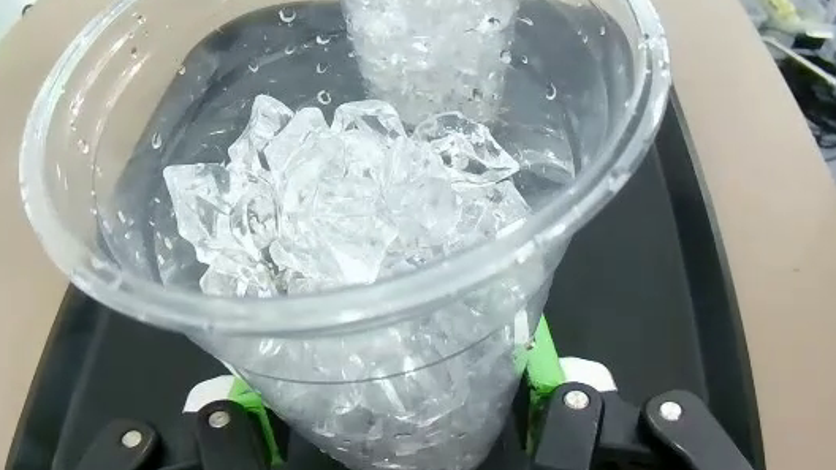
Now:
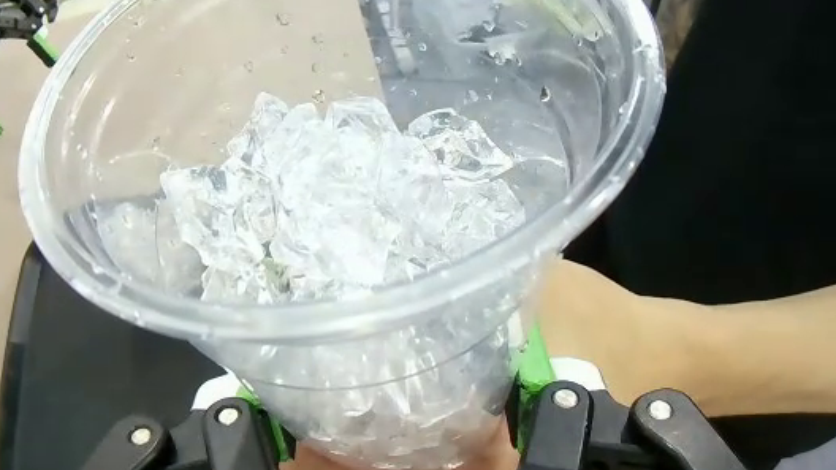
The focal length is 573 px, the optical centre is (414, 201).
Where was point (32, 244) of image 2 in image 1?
[203, 52]
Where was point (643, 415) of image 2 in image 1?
on the gripper
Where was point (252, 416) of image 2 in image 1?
on the gripper
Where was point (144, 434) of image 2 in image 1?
on the gripper
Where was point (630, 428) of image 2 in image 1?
on the gripper
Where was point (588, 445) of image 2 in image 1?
on the gripper
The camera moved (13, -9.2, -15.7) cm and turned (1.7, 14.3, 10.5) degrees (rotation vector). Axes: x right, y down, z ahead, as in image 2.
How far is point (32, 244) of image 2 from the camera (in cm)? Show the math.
In image 1: (203, 52)
Lens distortion: too large to triangulate
Estimated depth ≈ 45.3 cm
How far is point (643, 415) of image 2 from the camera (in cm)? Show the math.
In image 1: it moves with the camera, so can't triangulate
Estimated depth ≈ 9.1 cm
